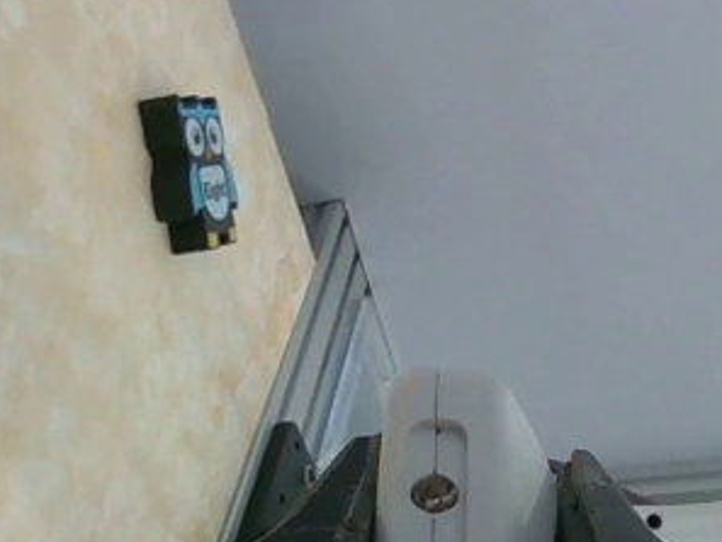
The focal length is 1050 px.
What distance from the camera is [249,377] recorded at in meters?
0.551

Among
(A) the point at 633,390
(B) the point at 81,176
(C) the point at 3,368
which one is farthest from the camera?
(A) the point at 633,390

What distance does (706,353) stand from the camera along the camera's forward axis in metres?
0.753

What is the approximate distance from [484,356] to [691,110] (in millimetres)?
245

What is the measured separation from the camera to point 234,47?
1.963 feet

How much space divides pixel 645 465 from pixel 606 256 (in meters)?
0.206

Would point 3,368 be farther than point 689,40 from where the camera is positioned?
No

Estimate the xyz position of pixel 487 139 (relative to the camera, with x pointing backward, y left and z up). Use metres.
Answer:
(-0.687, -0.084, 0.085)

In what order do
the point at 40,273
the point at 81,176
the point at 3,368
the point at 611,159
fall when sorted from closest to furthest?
the point at 3,368 < the point at 40,273 < the point at 81,176 < the point at 611,159

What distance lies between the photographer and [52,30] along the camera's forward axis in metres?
0.419

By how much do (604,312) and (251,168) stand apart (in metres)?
0.291

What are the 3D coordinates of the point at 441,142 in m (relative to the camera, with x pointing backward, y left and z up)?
(-0.693, -0.054, 0.084)

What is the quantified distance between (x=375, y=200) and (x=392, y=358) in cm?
14.1

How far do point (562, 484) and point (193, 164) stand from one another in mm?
374

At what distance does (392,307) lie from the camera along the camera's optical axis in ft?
2.554

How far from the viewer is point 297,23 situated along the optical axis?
663 mm

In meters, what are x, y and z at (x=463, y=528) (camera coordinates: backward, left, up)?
(-0.107, -0.011, -0.027)

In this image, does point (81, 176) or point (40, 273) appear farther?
point (81, 176)

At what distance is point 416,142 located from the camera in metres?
0.696

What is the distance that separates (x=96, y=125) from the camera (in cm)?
43.8

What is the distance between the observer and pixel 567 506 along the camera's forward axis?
119 mm

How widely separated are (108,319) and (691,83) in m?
0.395

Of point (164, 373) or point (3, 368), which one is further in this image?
point (164, 373)
